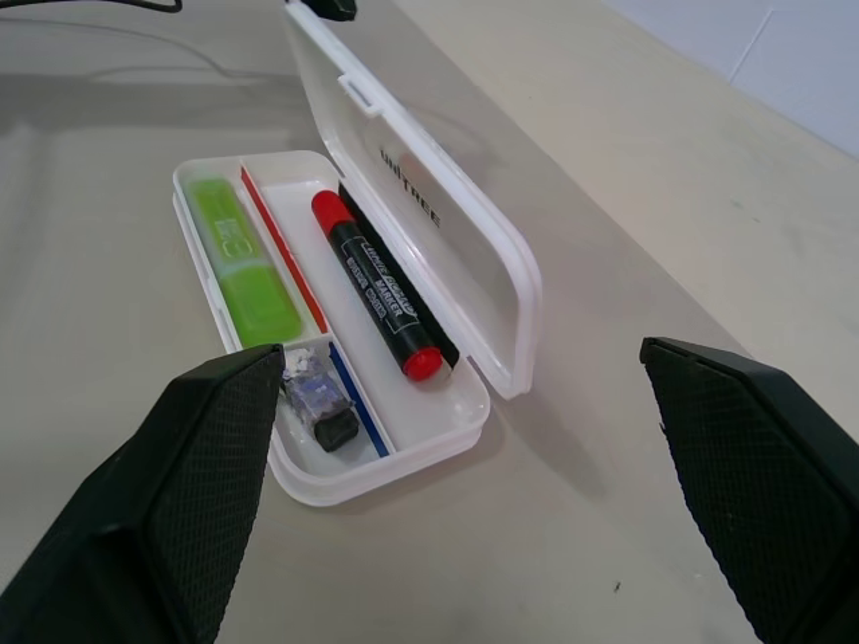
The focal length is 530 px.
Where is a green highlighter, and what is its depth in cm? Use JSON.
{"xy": [263, 314], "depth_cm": 21.8}
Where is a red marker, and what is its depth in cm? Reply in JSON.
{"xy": [412, 348], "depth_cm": 21.8}
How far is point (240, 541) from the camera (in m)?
0.08
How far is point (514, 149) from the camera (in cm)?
38.8
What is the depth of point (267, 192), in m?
0.29
